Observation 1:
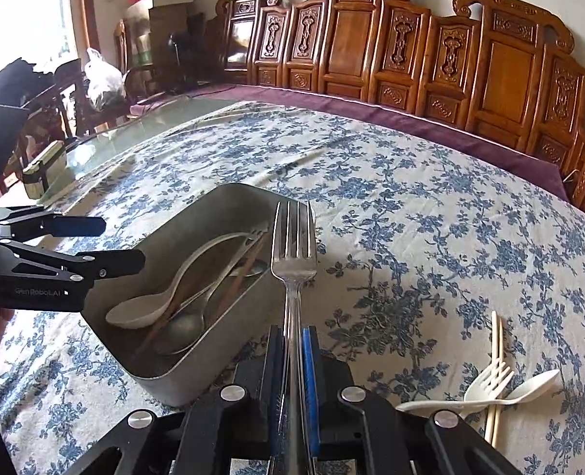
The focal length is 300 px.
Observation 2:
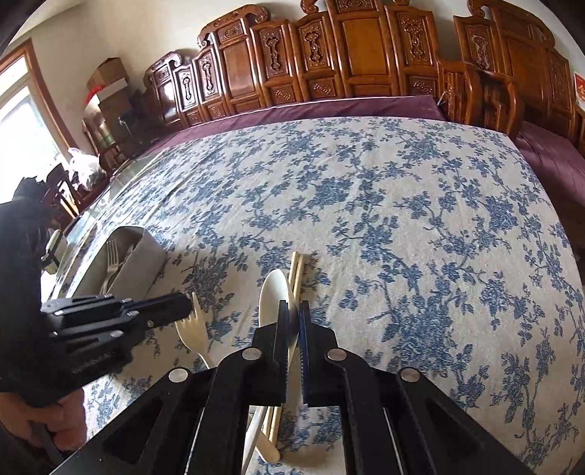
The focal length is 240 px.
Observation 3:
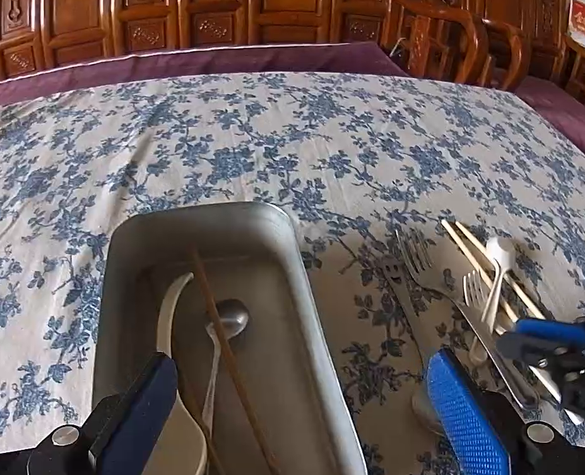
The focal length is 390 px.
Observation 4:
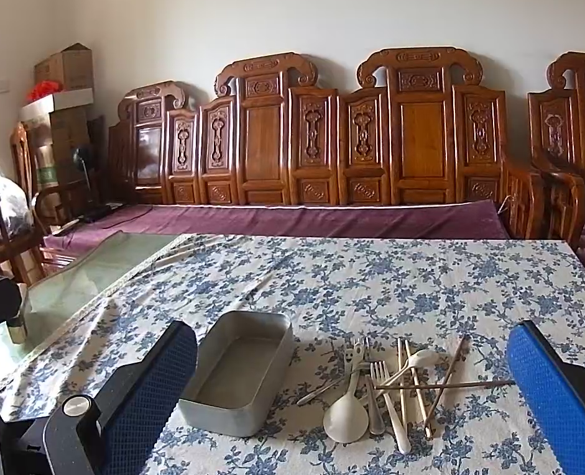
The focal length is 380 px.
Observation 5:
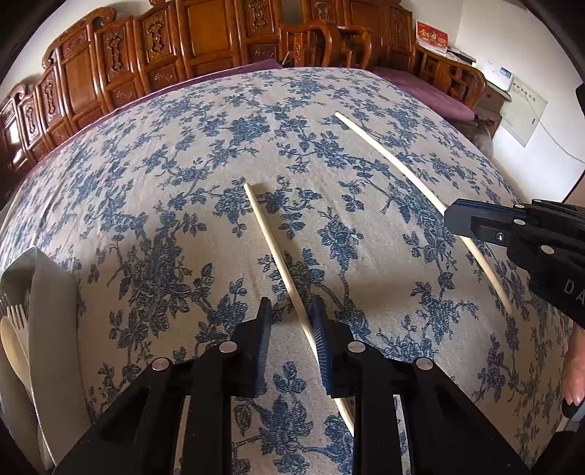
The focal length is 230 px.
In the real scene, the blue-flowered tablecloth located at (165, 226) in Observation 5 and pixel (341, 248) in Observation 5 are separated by 0.14 metres, point to point.
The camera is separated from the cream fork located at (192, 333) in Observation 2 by 0.16 metres.
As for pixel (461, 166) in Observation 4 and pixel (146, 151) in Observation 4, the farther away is pixel (146, 151) in Observation 4.
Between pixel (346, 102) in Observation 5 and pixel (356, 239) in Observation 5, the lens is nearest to pixel (356, 239) in Observation 5.
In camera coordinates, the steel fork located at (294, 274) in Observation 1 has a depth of 0.15 metres.
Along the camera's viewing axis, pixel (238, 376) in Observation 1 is 0.09 metres out.
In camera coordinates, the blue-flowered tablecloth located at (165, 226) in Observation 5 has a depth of 0.16 metres.
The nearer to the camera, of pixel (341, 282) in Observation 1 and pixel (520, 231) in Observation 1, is pixel (341, 282) in Observation 1.
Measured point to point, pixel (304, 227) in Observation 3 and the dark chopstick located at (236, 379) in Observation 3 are 0.15 metres apart.
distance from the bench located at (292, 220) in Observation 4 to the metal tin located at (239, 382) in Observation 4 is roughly 0.98 metres
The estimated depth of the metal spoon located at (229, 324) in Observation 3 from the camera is 0.25 metres.
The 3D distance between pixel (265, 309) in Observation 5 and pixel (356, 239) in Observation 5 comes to 0.09 metres.
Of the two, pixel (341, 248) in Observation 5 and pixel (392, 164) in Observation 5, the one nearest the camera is pixel (341, 248) in Observation 5.
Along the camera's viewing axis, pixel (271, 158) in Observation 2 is 0.42 metres out.
